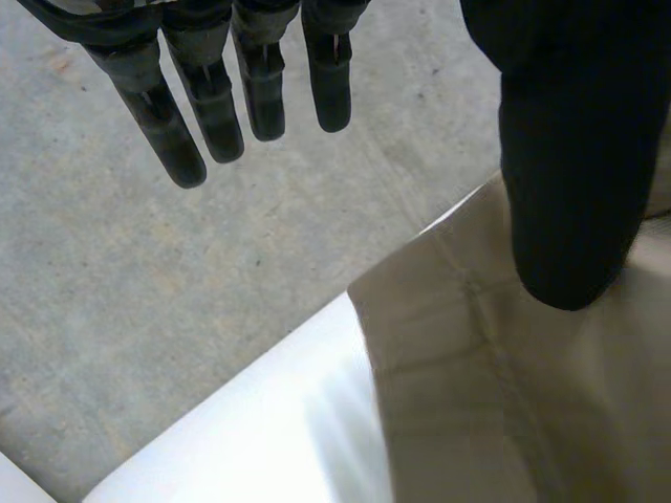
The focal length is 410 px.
1. Which has more distance from the camera: pixel [283, 361] or pixel [456, 205]? Return JSON.
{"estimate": "pixel [456, 205]"}
2. What's the z-distance of pixel [371, 140] from the camera, in cm? Roughly is fine. Return JSON.
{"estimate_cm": 55}
3. How much distance separates the camera from pixel [291, 323], in cm? Roughly is fine. Return JSON.
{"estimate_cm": 54}
4. How much distance lies between pixel [456, 205] and pixel [35, 78], point to point, in cm? Roughly is fine. Return JSON.
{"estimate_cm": 53}
